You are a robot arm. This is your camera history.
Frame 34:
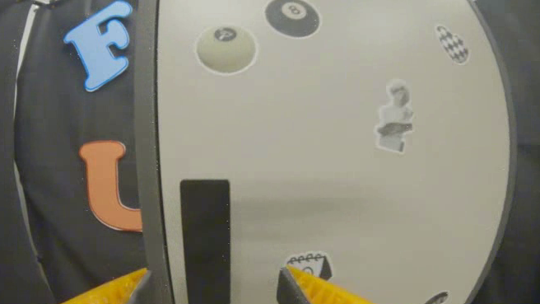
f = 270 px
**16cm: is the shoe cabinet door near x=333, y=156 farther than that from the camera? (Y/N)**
Y

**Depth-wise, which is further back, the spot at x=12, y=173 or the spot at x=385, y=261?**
the spot at x=12, y=173

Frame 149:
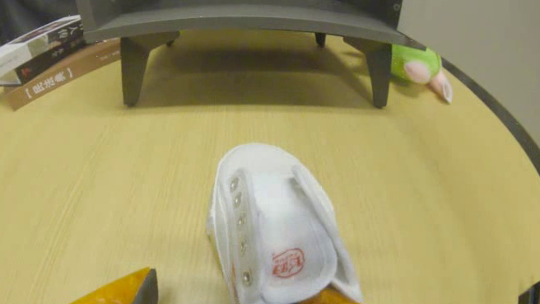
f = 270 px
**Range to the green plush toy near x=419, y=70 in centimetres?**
39.6cm

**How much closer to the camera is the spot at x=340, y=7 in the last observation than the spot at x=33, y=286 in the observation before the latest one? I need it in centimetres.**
21.7cm

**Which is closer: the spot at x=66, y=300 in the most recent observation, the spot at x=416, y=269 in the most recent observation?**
the spot at x=66, y=300 in the most recent observation

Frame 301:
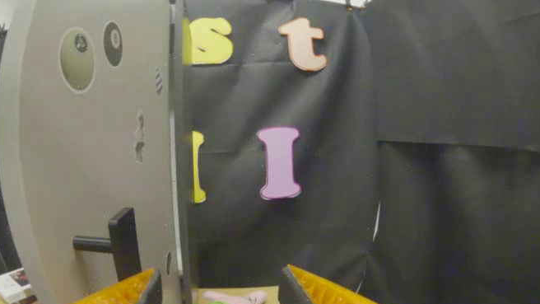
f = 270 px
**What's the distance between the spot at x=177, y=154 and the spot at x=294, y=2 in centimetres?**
107.8cm

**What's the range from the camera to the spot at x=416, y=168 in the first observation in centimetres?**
21.2cm

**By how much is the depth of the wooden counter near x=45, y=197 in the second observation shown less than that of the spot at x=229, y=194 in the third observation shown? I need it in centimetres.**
84.1cm

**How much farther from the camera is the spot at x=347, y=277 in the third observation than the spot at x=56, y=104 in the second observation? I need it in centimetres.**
80.1cm

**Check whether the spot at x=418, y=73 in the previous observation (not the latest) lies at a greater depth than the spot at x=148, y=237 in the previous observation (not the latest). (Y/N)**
Y

